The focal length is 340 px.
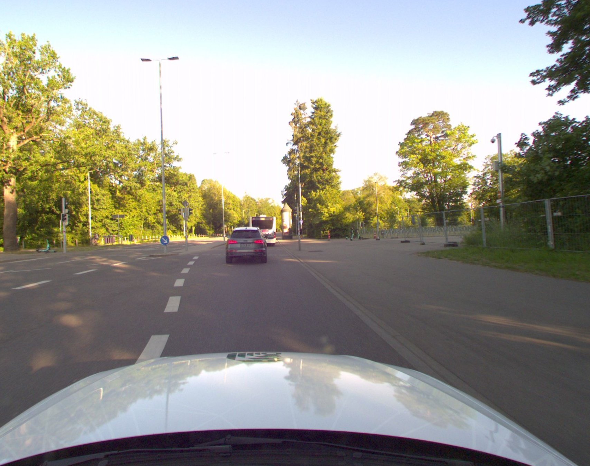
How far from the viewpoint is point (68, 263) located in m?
14.5

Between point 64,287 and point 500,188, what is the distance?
20.4 m

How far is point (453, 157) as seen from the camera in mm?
59304

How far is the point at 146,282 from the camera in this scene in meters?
8.96

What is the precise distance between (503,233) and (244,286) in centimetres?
1262

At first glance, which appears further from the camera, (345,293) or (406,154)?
(406,154)

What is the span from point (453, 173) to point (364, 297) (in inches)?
2273

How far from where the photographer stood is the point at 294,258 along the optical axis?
648 inches

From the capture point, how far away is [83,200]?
3642 centimetres

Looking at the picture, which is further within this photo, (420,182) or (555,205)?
(420,182)

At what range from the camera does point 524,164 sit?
48.8ft

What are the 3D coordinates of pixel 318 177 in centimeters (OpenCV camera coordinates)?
(363, -956, 5994)

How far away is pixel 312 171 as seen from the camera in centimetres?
6037

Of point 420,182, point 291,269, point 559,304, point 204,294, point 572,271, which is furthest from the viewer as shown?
point 420,182

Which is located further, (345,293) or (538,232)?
(538,232)

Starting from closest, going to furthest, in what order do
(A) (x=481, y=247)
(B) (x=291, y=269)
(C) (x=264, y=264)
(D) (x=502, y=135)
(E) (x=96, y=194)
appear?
1. (B) (x=291, y=269)
2. (C) (x=264, y=264)
3. (A) (x=481, y=247)
4. (D) (x=502, y=135)
5. (E) (x=96, y=194)

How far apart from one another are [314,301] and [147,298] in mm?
3533

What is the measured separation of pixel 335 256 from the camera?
1663cm

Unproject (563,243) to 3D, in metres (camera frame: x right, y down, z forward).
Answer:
(9.30, 0.32, 13.37)

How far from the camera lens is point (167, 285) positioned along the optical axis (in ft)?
28.2

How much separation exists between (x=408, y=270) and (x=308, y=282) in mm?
3337

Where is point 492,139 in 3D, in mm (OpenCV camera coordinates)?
(10285, -4938, 19482)

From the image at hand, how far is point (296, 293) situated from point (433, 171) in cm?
6313
